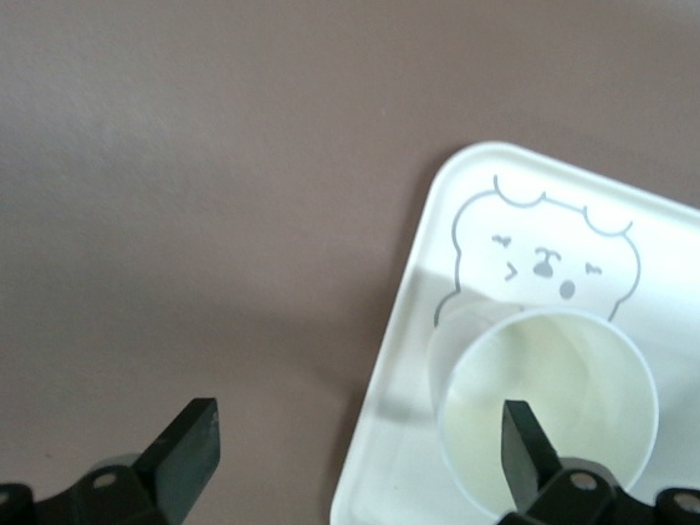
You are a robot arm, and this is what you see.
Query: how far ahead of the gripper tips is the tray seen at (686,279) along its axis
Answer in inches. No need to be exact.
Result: approx. 4in
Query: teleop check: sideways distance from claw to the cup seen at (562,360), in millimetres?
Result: 93mm right
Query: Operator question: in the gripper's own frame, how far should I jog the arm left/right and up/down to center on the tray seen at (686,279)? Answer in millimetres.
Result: 166mm right; 36mm up
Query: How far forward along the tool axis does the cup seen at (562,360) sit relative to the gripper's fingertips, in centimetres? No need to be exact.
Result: approx. 7cm
